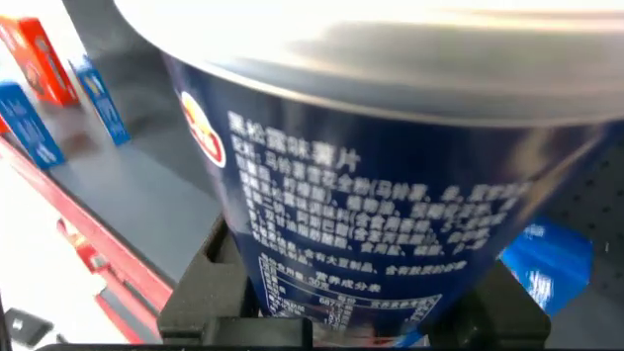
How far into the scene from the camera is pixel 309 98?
36 mm

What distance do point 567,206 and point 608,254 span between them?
0.062 metres

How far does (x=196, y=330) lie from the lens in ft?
0.221

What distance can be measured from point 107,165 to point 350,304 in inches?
23.29

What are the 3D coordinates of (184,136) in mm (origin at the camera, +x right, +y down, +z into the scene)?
(-229, -69, 581)

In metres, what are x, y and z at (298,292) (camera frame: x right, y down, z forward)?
(-0.003, 0.024, 0.065)

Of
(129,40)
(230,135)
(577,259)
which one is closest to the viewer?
(230,135)

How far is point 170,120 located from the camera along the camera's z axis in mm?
625

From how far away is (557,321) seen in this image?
0.325 m

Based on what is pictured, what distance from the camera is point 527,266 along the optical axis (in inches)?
9.39

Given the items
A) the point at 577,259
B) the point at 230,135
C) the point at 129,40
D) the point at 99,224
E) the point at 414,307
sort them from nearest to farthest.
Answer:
the point at 230,135 < the point at 414,307 < the point at 577,259 < the point at 99,224 < the point at 129,40

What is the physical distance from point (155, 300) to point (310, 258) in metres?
0.415

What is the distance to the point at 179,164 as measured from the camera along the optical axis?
531 millimetres

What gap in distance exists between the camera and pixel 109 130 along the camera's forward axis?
0.539 m

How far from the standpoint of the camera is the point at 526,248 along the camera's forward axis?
0.785 ft

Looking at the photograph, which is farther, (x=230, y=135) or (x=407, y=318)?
(x=407, y=318)

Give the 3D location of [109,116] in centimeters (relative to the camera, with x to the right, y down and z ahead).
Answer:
(-32.7, -9.6, 52.1)

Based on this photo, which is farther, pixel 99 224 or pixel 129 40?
pixel 129 40

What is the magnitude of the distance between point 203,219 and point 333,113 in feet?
1.444

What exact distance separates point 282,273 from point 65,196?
1.812 ft

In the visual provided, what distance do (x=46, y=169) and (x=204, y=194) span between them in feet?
0.904

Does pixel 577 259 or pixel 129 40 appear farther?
pixel 129 40

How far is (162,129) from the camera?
23.80 inches
